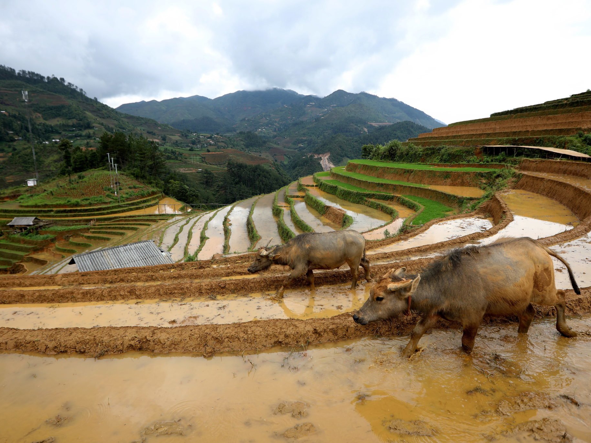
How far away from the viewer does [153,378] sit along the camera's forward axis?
479cm

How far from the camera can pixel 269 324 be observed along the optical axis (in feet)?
18.8

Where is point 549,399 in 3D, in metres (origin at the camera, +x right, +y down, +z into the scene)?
(3.15, 2.20, 3.57)

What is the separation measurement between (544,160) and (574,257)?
18.1m

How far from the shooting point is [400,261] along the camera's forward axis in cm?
896

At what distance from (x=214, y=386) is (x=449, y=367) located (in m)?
3.51

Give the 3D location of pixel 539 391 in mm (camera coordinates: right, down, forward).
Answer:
(3152, 2200, 3732)

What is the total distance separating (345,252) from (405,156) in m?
34.4

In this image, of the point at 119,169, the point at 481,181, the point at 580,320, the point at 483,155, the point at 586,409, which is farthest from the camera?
the point at 119,169

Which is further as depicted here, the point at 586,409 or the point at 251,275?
the point at 251,275

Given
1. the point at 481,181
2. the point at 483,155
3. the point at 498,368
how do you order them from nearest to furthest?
1. the point at 498,368
2. the point at 481,181
3. the point at 483,155

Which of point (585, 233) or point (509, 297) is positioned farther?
point (585, 233)

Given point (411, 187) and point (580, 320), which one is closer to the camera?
point (580, 320)

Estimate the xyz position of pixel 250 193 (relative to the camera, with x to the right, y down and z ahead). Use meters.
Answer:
(-11.84, -7.27, 77.78)

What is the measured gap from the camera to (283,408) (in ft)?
12.9

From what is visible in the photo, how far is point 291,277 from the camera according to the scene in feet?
23.6

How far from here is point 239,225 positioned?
30103mm

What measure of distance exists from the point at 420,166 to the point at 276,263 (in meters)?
27.2

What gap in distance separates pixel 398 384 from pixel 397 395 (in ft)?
0.68

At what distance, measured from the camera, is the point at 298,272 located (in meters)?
7.19

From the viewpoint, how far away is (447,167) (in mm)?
28249

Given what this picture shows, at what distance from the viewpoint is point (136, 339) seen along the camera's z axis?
5.52m

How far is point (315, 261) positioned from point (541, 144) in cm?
2811
